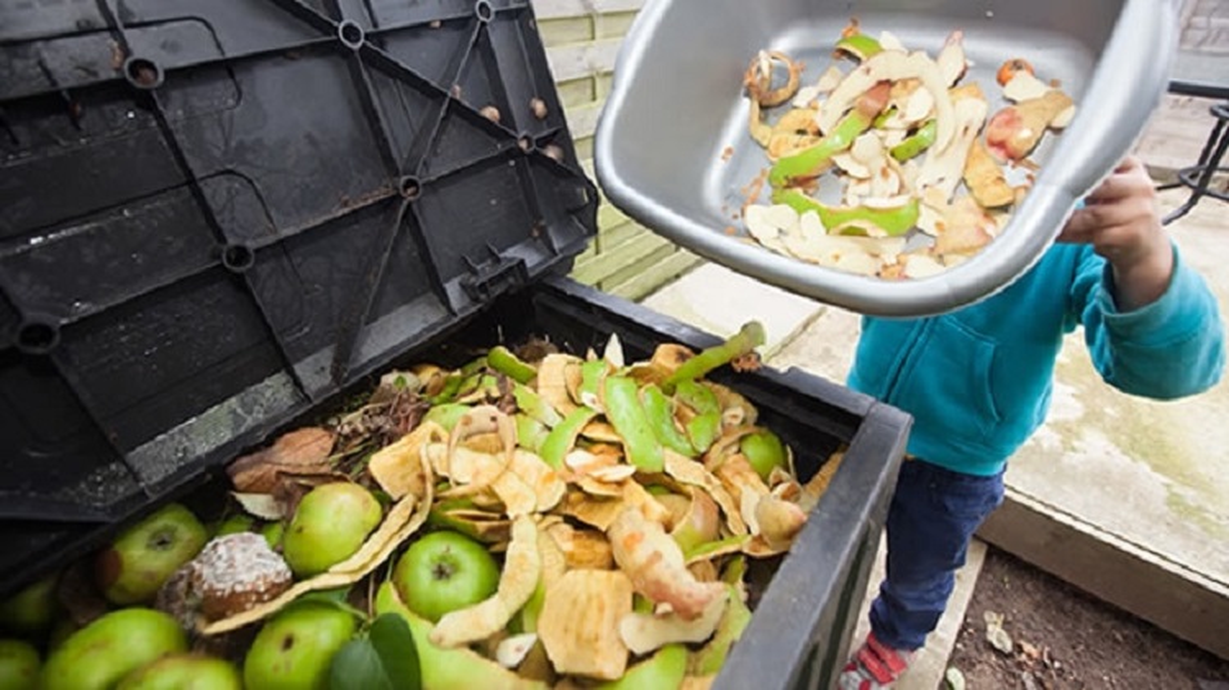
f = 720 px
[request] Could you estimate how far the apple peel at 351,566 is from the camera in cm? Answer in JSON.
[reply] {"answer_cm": 41.3}
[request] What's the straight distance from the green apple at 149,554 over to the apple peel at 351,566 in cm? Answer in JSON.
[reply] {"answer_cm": 12.1}
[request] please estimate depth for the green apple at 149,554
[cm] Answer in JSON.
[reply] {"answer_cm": 42.0}
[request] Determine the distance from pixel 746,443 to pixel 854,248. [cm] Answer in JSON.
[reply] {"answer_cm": 16.3}
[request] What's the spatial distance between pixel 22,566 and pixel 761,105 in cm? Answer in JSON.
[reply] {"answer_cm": 50.2}
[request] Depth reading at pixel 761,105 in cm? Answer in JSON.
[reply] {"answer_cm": 48.1}
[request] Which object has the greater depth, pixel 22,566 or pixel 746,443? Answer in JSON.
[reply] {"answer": "pixel 746,443"}
